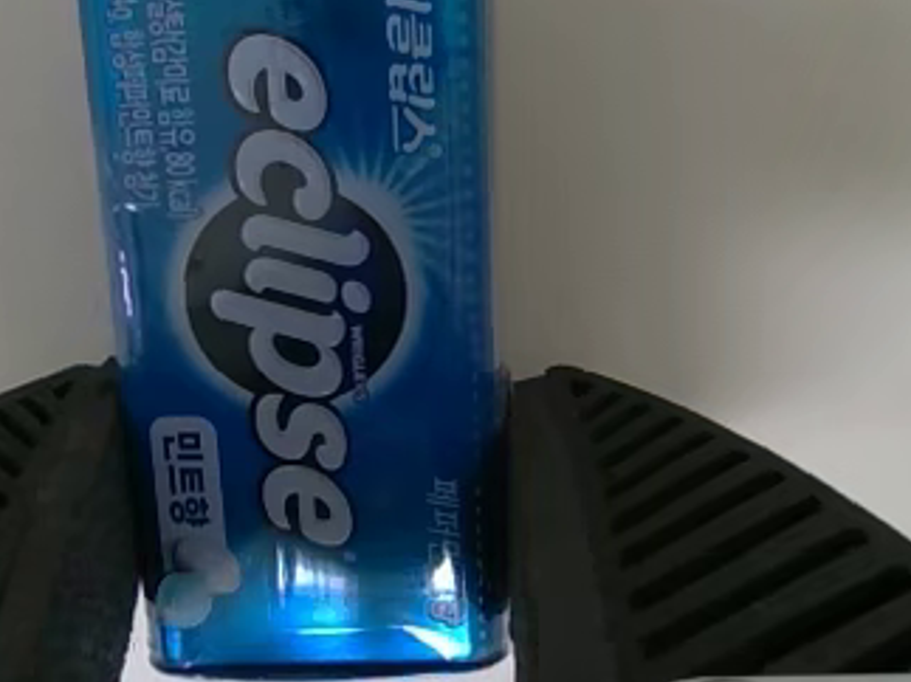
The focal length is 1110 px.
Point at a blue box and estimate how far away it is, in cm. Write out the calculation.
Location: (286, 57)
Edge pixels: (115, 302), (490, 282)
Size in the image = sqrt((490 - 115)^2 + (302 - 282)^2) = 376 px
Physical size: about 3.5 cm
Depth = focal length * physical size / size in the image = 1110 * 3.5 / 376 = 10.3 cm
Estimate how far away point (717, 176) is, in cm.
13.6
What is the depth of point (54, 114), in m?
0.130
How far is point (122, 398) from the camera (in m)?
0.107
